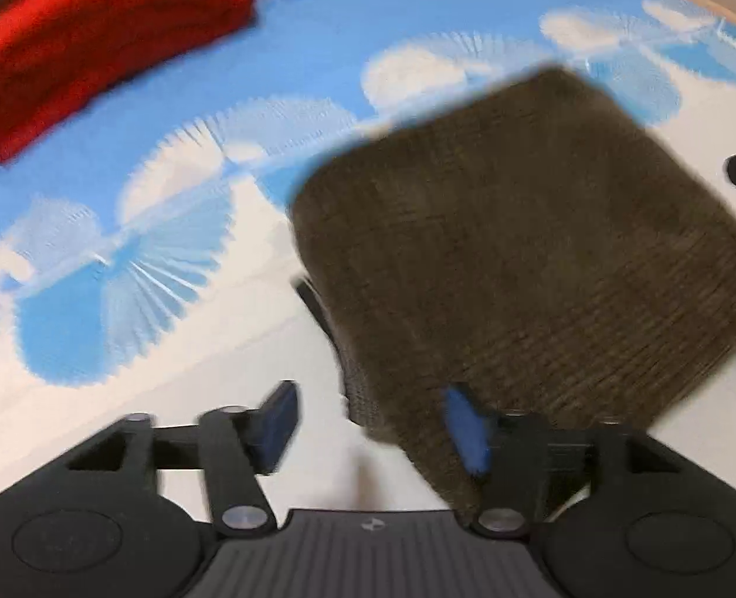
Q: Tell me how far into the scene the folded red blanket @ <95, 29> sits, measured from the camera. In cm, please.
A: I'd estimate 52.3 cm.
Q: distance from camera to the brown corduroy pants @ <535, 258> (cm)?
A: Roughly 24.6 cm.
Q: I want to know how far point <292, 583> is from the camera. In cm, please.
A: Point <292, 583> sits about 4.8 cm away.
